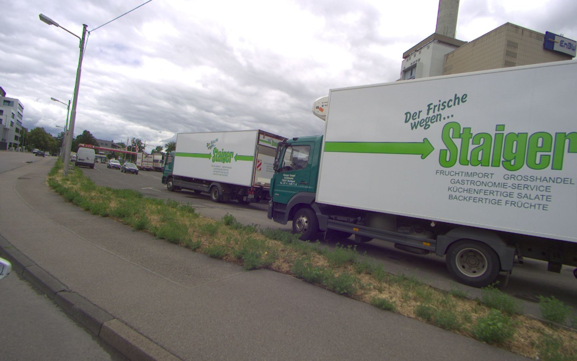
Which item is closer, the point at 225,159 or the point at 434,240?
the point at 434,240

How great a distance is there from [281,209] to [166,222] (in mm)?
2918

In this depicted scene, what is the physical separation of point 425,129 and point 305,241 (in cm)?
356

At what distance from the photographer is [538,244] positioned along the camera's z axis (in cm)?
513

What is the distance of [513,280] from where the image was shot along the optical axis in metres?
6.18

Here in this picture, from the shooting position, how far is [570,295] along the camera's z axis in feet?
18.0

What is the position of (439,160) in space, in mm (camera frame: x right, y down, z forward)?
(2740, -491, 5436)

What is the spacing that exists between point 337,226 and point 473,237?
264 centimetres

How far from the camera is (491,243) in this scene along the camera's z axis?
4910 millimetres

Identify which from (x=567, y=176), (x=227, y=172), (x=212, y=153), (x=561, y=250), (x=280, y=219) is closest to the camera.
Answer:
(x=567, y=176)

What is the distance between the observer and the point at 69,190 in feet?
33.8

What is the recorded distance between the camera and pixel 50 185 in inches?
478

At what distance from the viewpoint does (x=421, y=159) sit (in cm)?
562

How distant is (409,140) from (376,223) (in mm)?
1887

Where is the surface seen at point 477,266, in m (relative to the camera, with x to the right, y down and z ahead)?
(3.30, 1.32, 5.21)

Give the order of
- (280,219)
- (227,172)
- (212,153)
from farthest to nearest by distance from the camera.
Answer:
(212,153) > (227,172) > (280,219)

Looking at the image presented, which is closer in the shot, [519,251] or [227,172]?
[519,251]

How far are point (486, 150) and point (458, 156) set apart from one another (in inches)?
16.3

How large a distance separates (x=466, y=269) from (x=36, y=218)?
859 centimetres

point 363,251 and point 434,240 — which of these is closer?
point 434,240

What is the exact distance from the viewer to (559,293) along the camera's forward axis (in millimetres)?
5473

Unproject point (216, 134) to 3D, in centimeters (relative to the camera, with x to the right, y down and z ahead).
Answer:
(-396, -286, 1613)

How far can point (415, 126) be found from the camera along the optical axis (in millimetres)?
5732
